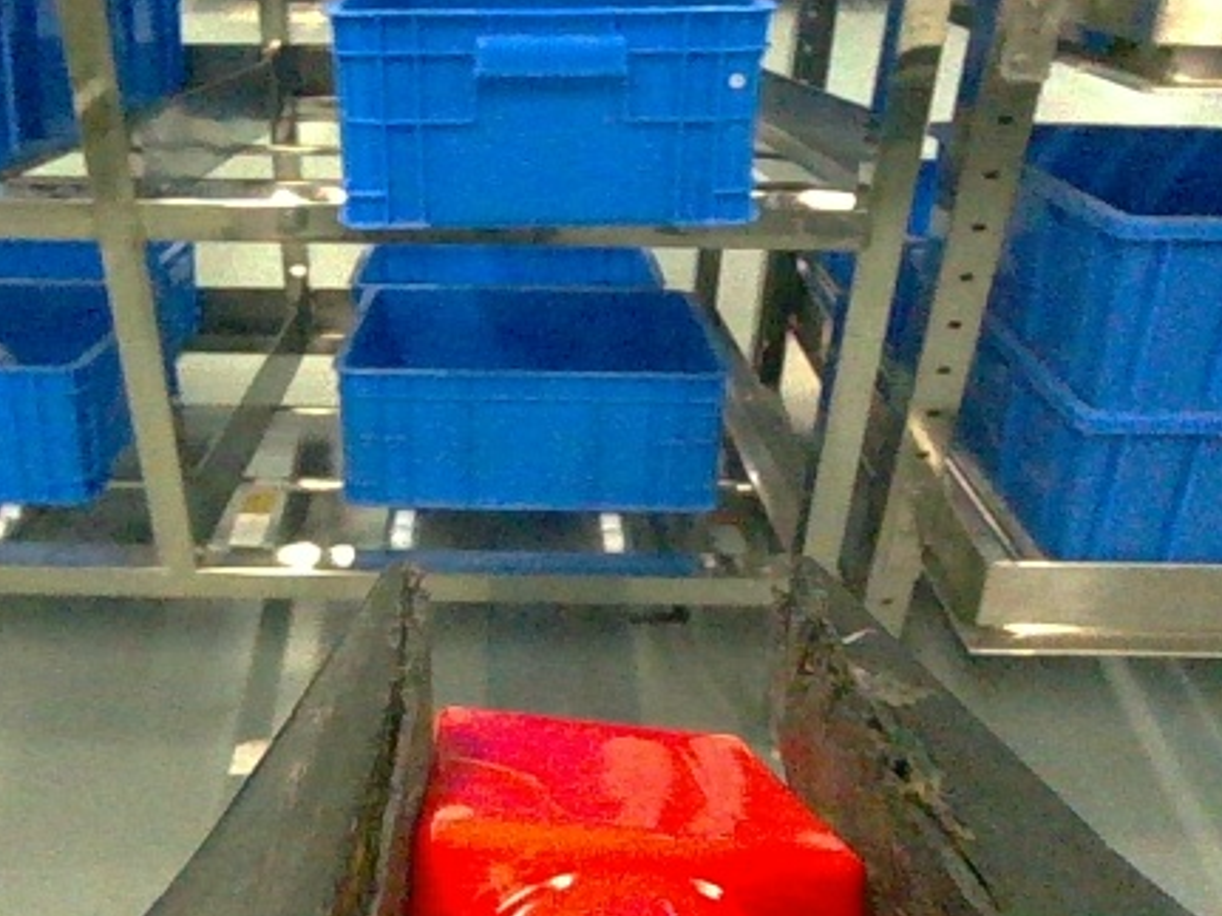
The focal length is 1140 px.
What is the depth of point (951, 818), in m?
0.07
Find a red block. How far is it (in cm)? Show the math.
Pixel: (628, 860)
Endpoints: (415, 847), (849, 847)
Span in the image = 849 - 415 = 434 px
Physical span: about 2.7 cm
Distance from the camera = focal length * physical span / span in the image = 1140 * 2.7 / 434 = 7.1 cm
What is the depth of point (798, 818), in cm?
7.6
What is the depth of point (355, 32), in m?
0.80
